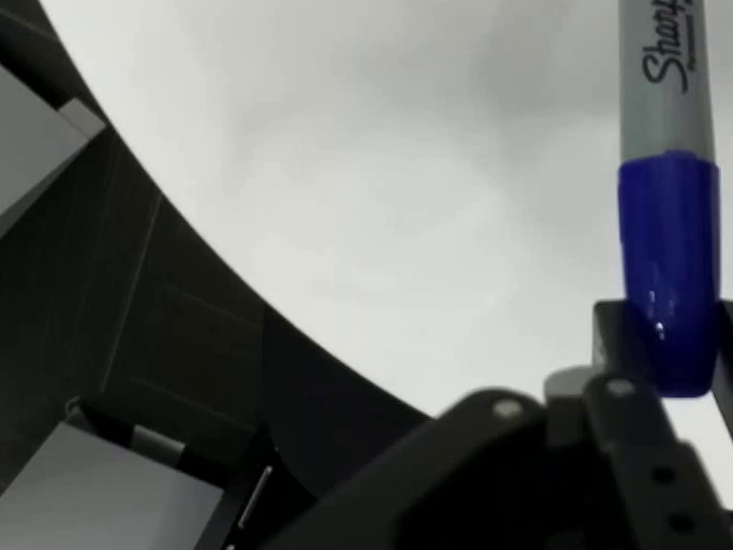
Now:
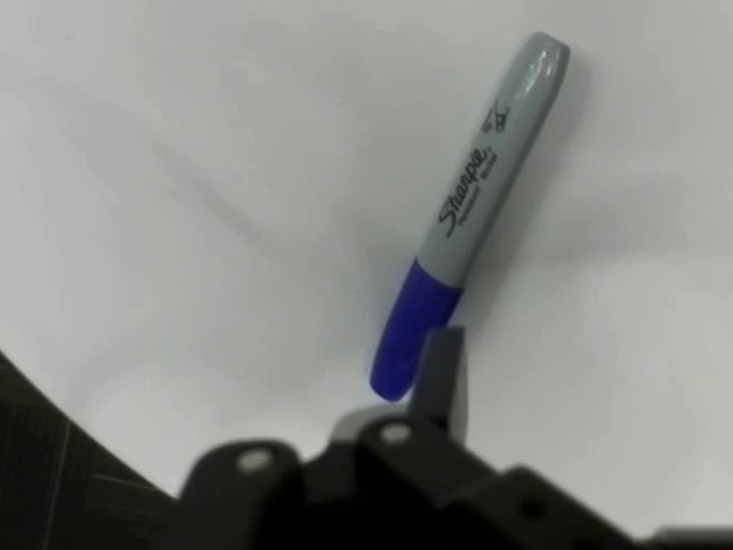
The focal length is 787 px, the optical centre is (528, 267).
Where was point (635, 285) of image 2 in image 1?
hidden
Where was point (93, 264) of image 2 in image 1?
[201, 69]
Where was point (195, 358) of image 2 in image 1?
[278, 168]
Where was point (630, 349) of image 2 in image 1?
hidden
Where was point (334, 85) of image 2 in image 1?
out of view
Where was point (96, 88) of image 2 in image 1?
out of view
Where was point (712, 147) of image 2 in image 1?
out of view
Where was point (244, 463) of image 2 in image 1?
on the gripper
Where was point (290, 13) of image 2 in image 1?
out of view
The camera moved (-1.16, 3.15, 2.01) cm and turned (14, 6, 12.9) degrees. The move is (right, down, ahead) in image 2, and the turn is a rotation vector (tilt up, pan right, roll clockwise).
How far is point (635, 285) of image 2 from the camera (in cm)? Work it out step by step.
Same point in image 1: hidden, so can't triangulate
Depth ~ 29.5 cm
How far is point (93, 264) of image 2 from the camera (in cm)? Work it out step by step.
Same point in image 1: (201, 69)
Lens distortion: small
Corrected for the turn = (201, 69) rotated by (-14, -6, -12.9) degrees = (92, 348)
Shift in y = 348 - 264 = 84 px
Pixels from centre = 348 - 267 = 81 px
Depth = (focal length * move down - pixels from centre * move ahead) / shift = (787 * 3.15 - 81 * 2.01) / 84 = (2479.05 - 162.81) / 84 = 2316.24 / 84 = 27.6 cm
